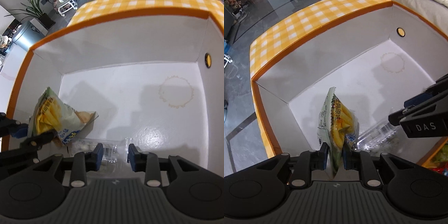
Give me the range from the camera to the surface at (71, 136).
7.1 in.
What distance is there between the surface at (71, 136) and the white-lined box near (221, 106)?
8.4 in.
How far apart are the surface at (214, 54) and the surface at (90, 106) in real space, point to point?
8.6 in.
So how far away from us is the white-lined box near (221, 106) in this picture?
4.8 in.
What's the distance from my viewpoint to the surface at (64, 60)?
8.6 in.
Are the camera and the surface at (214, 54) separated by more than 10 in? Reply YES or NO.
NO.
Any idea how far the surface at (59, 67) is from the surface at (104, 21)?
5.8 in.
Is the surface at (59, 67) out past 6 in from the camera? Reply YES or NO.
YES.
